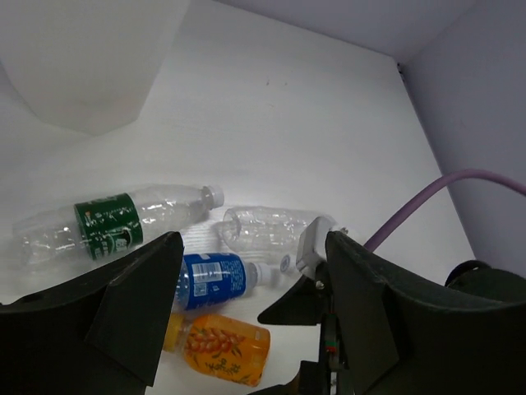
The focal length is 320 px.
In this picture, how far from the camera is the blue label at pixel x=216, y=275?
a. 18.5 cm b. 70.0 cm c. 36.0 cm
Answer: c
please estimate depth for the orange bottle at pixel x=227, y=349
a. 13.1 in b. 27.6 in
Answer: a
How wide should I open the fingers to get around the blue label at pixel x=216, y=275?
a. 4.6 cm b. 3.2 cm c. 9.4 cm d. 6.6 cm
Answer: d
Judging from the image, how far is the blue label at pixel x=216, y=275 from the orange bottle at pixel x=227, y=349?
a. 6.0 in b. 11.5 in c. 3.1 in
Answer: c
